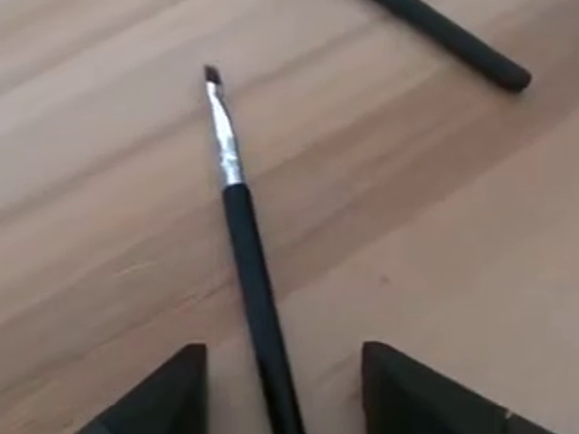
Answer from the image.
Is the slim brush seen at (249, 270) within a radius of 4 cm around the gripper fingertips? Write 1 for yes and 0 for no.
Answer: 1
